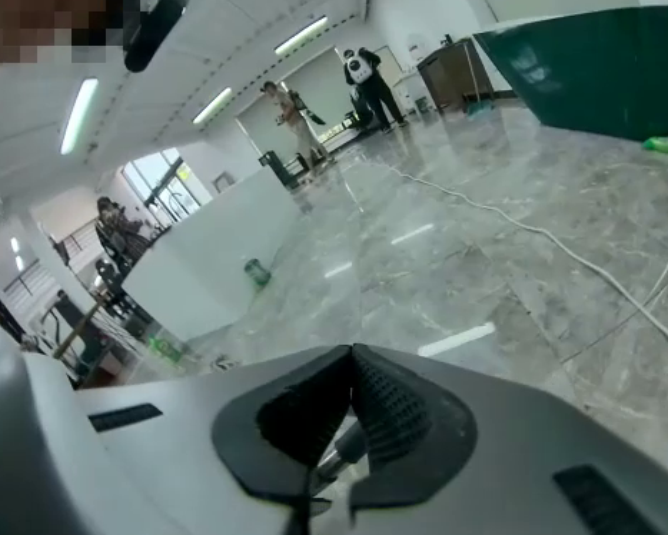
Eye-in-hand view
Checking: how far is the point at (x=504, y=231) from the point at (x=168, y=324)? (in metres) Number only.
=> 1.905
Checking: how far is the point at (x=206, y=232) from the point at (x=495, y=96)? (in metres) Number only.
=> 3.089
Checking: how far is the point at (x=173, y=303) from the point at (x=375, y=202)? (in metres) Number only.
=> 1.358
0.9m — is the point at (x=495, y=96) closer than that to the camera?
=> no
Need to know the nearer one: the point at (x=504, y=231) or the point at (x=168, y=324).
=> point at (x=504, y=231)
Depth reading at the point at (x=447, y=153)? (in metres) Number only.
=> 1.185
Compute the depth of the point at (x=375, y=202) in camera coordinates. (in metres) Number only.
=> 1.237
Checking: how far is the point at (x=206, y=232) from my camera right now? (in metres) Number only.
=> 1.104
